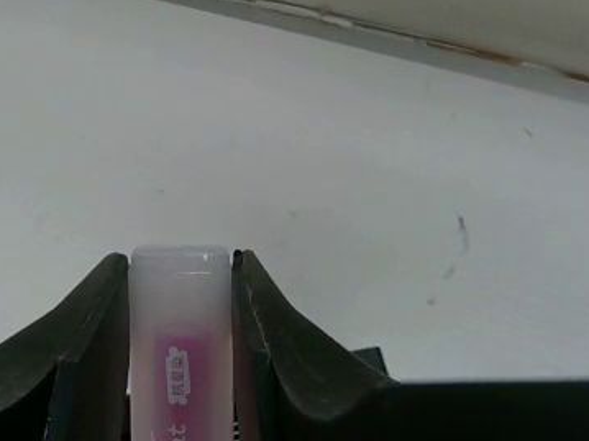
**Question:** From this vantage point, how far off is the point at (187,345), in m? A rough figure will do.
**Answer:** 0.14 m from the camera.

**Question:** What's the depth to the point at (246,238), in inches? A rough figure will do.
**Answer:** Somewhere near 15 in.

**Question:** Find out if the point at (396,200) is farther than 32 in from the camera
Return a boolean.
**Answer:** false

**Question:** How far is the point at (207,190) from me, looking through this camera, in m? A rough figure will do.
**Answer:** Maybe 0.40 m.

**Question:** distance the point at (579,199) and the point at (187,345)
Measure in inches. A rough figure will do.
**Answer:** 13 in or so.

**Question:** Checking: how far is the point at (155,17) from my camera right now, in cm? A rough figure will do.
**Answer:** Looks like 49 cm.

